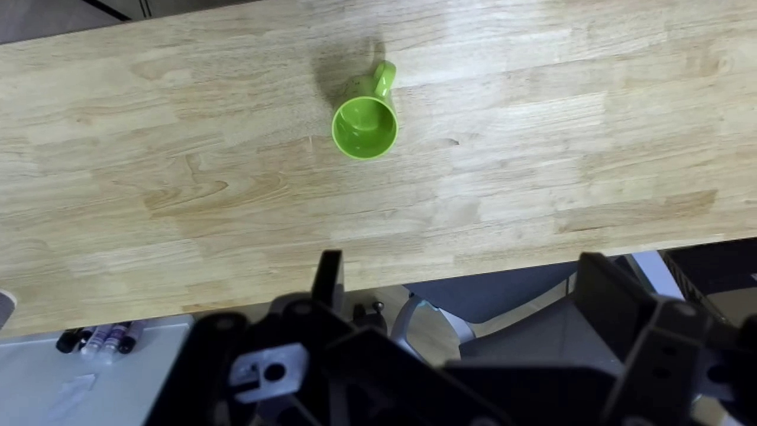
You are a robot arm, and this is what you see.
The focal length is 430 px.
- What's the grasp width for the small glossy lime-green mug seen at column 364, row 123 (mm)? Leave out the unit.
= 85
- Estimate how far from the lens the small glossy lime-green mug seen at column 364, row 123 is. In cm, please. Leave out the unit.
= 63.9
